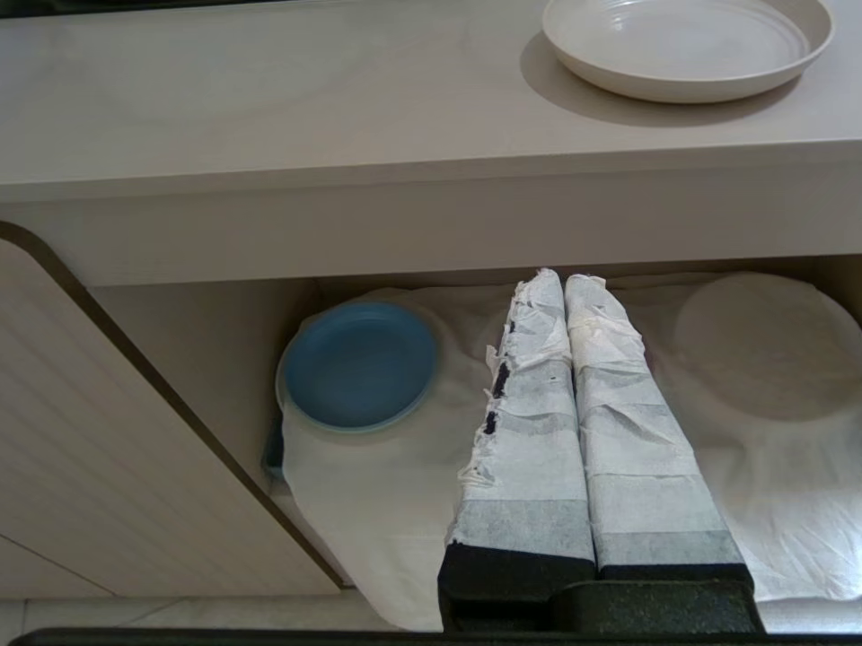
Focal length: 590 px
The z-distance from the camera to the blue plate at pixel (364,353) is 0.80 meters.
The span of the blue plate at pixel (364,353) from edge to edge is 0.20 meters.
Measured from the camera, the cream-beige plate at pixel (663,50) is 0.43 meters away.
